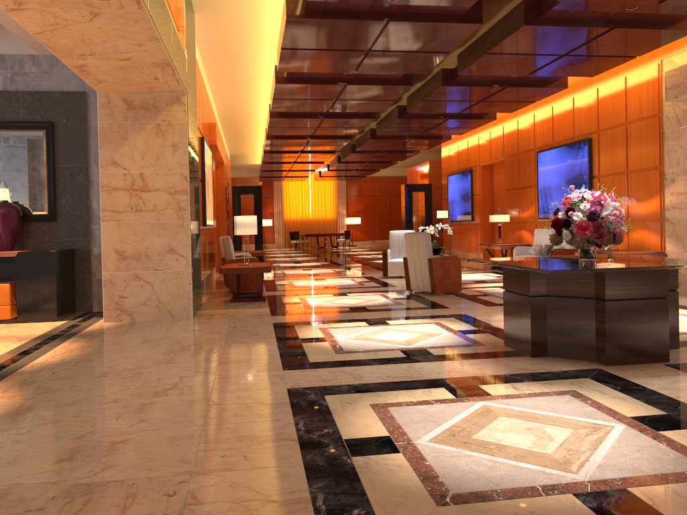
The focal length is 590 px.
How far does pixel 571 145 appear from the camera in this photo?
37.3ft

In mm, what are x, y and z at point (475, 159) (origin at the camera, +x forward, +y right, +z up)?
(16337, 3623, 2048)

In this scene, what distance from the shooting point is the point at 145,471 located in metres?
2.69

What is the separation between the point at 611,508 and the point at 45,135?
7896mm

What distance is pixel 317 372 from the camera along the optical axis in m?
4.44

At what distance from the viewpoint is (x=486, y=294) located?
899 centimetres

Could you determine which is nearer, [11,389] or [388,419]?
[388,419]

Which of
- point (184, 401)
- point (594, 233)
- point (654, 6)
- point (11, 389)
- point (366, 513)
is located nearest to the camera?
point (366, 513)

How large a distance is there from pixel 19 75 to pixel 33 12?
4.02m

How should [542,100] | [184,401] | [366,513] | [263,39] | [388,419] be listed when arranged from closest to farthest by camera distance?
[366,513] → [388,419] → [184,401] → [263,39] → [542,100]

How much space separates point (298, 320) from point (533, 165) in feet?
26.5

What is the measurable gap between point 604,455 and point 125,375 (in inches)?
131

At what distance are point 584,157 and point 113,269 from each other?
27.4ft

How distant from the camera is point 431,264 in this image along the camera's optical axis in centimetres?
886

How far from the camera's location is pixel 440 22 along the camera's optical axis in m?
6.48

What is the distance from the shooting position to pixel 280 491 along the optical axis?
246 cm

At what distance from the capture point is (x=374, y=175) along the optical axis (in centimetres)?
3239

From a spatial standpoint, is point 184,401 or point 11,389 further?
point 11,389

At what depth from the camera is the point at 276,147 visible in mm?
16384

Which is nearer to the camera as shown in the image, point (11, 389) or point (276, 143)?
point (11, 389)

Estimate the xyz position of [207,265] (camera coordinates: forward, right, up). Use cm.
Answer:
(1047, -239, -55)

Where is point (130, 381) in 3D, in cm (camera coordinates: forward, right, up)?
(430, -154, -107)

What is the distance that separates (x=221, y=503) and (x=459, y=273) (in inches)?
280
